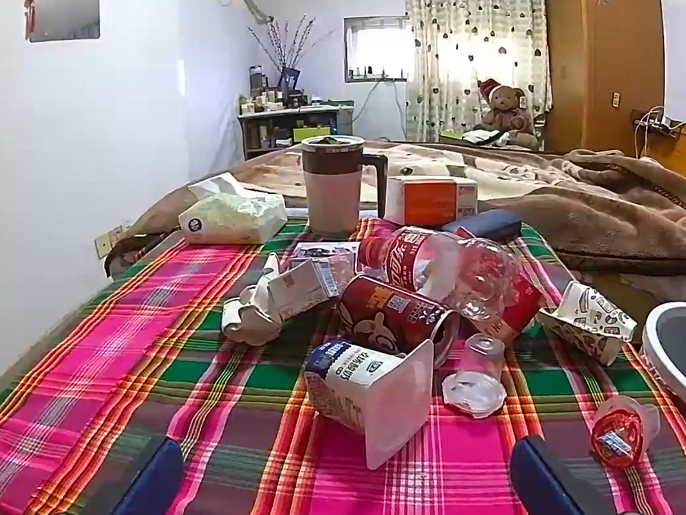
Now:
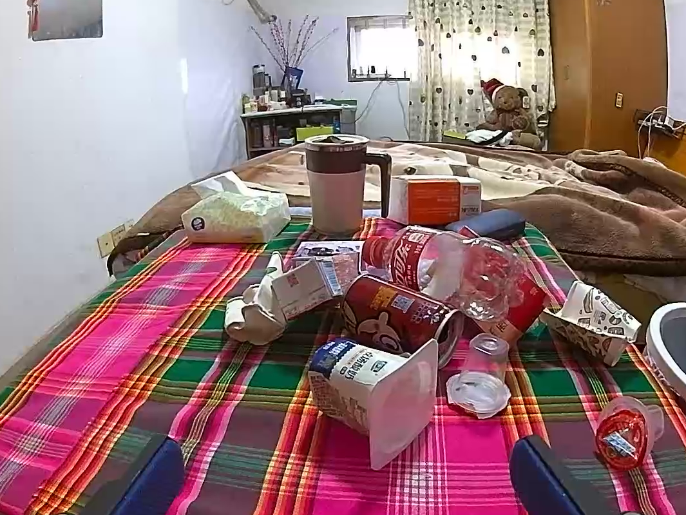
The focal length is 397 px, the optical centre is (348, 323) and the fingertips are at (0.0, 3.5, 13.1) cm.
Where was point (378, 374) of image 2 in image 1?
[374, 374]
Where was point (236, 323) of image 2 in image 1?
[233, 324]
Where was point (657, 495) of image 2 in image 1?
[653, 494]
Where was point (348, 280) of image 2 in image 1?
[344, 280]
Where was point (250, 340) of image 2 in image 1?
[247, 340]
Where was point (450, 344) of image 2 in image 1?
[446, 344]
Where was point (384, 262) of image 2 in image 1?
[380, 263]
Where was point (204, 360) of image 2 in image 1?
[201, 361]
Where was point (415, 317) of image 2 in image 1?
[410, 317]
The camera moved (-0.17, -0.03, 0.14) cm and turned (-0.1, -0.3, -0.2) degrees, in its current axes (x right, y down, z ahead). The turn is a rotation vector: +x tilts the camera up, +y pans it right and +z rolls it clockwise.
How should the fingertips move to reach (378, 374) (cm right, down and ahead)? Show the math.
In image 1: (374, 374)
Lens distortion: small
Without the rotation = (374, 374) rotated by (0.1, 0.3, 0.2) degrees = (376, 373)
Disparity in x = 376 - 378 = -2 px, too small to triangulate
Depth ≈ 20.6 cm
Right of the camera = (x - centre x) · depth / focal length = (378 - 348) · 20.6 / 397 = 1.6 cm
Down from the camera = (y - centre y) · depth / focal length = (374 - 323) · 20.6 / 397 = 2.6 cm
Offset = (right, down, depth) - fingertips = (1.6, 2.6, 20.6) - (0.0, 3.5, 13.1) = (1.6, -0.9, 7.5) cm
Would closing now pinch that exact spot? no
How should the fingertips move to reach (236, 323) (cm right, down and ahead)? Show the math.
In image 1: (233, 324)
Lens distortion: small
Without the rotation = (233, 324) rotated by (0.1, 0.3, 0.2) degrees = (235, 323)
Disparity in x = 235 - 236 = -1 px, too small to triangulate
Depth ≈ 30.3 cm
Right of the camera ≈ -8.8 cm
Down from the camera ≈ 0.0 cm
Offset = (right, down, depth) - fingertips = (-8.8, 0.0, 30.3) - (0.0, 3.5, 13.1) = (-8.8, -3.5, 17.2) cm
Would closing now pinch that exact spot? no
